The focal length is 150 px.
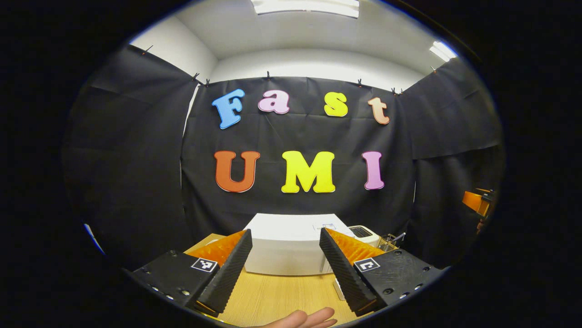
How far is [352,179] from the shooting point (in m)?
0.838

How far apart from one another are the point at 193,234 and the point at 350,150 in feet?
4.372

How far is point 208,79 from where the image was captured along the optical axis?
41.65 inches

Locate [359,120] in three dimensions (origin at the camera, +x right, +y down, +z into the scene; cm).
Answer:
(49.5, -36.4, 88.7)

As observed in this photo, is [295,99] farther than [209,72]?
No

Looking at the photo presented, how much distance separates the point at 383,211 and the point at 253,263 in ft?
2.834

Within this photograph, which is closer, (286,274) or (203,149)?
(286,274)

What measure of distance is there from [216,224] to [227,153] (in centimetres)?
55.5

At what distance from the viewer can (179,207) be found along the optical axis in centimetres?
79.2

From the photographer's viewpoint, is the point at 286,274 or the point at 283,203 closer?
the point at 286,274

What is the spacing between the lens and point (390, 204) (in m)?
0.790

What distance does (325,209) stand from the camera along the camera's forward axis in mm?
823

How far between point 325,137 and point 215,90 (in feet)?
3.240

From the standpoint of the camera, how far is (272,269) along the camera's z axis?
0.390 metres

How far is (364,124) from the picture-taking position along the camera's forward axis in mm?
877

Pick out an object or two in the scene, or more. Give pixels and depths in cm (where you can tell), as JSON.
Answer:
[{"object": "white microwave oven", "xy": [291, 243], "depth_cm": 39.4}, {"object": "wooden table", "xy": [273, 296]}]

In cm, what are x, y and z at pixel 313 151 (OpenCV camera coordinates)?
(15.6, -10.7, 88.2)

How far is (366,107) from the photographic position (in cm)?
90.0
